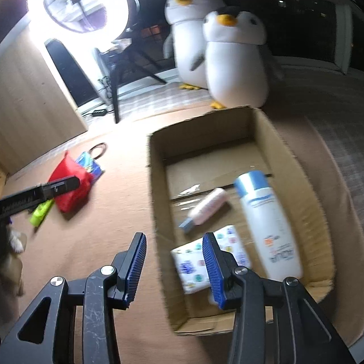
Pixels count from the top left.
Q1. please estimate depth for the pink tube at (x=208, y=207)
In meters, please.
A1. Depth: 0.214 m.

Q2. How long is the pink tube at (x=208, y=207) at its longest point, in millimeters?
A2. Estimated 73 mm.

